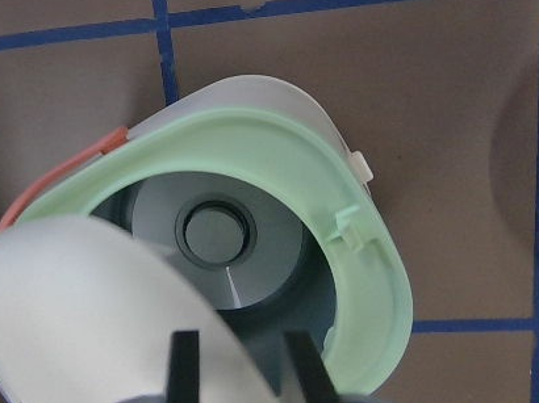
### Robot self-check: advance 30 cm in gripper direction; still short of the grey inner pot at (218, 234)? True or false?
False.

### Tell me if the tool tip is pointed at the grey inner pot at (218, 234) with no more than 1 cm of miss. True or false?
False.

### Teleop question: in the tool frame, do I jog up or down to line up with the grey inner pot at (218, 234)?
Down.

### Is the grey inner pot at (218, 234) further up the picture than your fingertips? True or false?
True.

